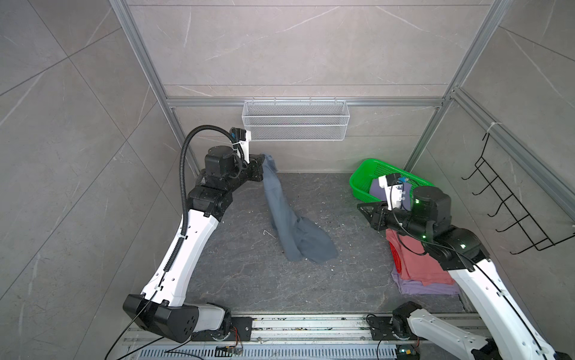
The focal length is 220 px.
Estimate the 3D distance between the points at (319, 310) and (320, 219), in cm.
39.3
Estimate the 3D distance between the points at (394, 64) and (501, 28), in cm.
31.8
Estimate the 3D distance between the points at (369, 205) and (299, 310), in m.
0.482
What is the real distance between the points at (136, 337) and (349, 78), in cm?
121.5
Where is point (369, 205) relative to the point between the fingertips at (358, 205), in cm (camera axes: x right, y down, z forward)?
1.3, -0.6, -5.4
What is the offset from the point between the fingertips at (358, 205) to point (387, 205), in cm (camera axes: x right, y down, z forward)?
4.1, -0.7, -10.0
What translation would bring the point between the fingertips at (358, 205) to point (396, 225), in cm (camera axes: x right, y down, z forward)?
5.7, 4.0, -11.6
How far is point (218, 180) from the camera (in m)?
0.499
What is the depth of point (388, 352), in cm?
71.4
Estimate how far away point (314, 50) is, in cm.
79.4
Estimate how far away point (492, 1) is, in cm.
69.5
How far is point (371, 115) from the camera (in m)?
1.006
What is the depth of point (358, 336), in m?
0.744
